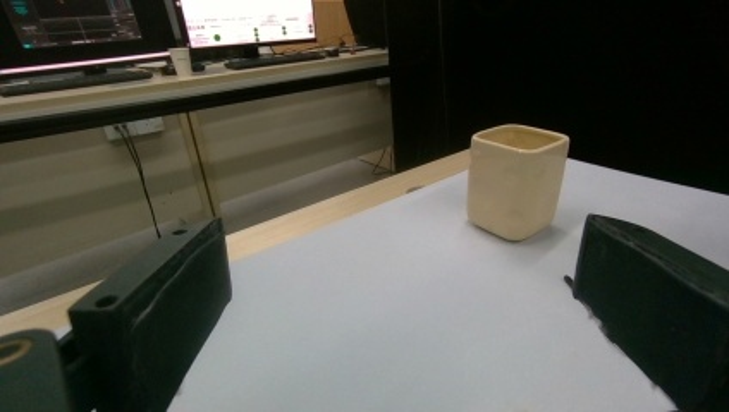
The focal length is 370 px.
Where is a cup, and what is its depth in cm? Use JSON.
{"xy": [518, 151], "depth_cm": 36.8}
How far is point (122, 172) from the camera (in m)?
1.243
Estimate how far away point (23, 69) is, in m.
1.270
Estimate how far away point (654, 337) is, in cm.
6.9
